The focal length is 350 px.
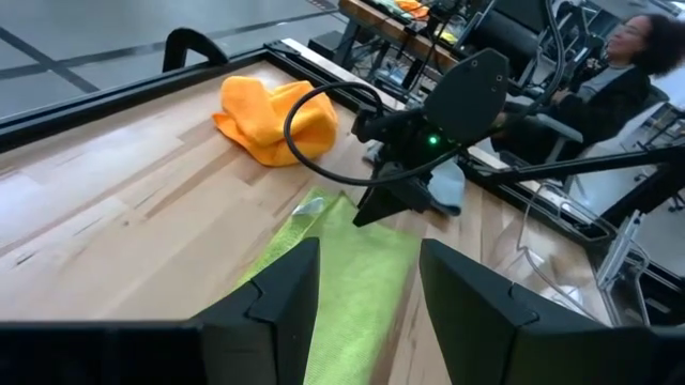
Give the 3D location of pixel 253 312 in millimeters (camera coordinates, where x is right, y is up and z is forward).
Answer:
(-16, -21, 60)

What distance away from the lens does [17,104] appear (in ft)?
4.864

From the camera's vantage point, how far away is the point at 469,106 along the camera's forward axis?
12.69 inches

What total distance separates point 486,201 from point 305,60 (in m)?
0.457

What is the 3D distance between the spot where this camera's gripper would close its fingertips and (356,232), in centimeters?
32.3

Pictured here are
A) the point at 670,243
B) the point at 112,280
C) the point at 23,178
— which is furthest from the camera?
the point at 670,243

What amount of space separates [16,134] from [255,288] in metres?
0.391

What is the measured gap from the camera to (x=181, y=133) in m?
0.433

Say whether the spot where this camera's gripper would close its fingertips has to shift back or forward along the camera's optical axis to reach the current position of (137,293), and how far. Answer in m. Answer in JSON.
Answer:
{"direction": "forward", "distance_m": 0.164}

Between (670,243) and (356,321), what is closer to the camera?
(356,321)

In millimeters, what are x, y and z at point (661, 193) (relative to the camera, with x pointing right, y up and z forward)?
(522, 4, 564)

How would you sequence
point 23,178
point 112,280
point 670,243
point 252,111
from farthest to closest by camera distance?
point 670,243 > point 252,111 > point 23,178 > point 112,280

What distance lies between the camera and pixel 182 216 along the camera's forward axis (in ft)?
1.131

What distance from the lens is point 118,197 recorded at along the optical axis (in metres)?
0.330

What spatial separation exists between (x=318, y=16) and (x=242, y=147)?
4.432 meters

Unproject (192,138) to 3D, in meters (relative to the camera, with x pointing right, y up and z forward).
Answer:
(-0.192, 0.072, 0.434)

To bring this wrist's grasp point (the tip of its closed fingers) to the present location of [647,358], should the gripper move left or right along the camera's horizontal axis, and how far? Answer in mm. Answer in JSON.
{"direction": "right", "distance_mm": 22}

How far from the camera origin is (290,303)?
66 mm

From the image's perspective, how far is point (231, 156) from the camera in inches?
17.31

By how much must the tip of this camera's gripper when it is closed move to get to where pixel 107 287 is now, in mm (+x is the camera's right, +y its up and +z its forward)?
(-195, -53, 159)

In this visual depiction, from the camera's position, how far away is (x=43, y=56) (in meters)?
1.775

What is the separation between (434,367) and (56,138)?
443mm

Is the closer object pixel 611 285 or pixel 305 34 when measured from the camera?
pixel 611 285

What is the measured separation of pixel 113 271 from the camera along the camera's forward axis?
279mm

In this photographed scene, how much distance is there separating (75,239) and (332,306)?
0.755 feet

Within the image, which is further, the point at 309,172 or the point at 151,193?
the point at 309,172
